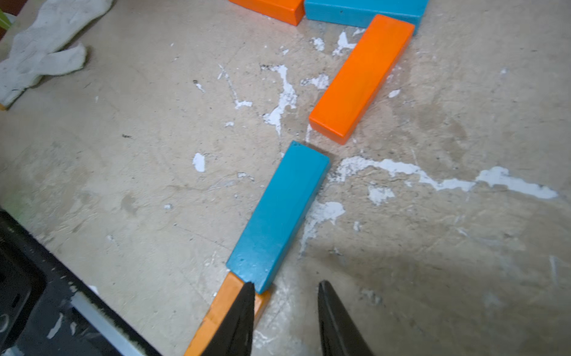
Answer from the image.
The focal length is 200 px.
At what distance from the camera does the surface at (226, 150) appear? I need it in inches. Around 6.7 inches.
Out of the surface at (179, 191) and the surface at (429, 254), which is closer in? The surface at (429, 254).
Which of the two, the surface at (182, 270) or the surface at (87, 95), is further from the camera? The surface at (87, 95).
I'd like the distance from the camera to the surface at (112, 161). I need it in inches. Around 7.9 inches.
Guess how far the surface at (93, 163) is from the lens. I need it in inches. Around 8.1 inches.
